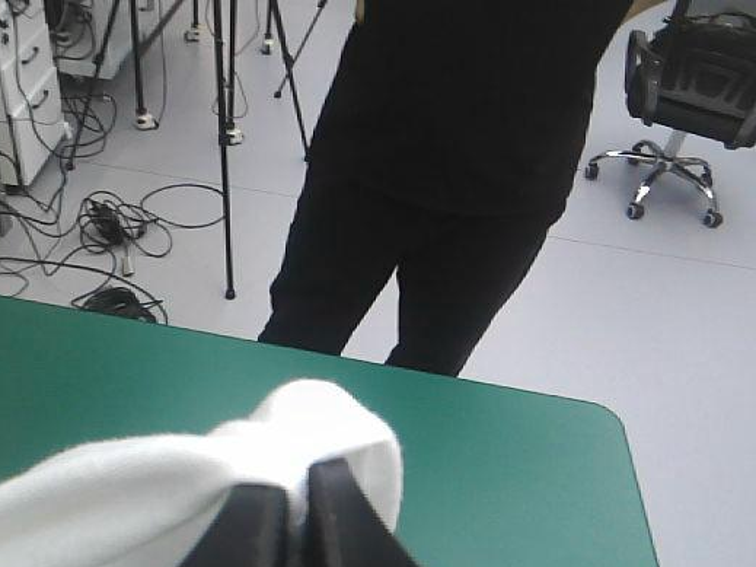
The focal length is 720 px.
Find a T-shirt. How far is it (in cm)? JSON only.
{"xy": [456, 110], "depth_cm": 85.4}
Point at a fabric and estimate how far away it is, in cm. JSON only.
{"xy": [459, 266], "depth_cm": 106.3}
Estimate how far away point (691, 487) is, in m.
1.731
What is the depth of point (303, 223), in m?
1.102
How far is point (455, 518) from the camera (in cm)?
67.9
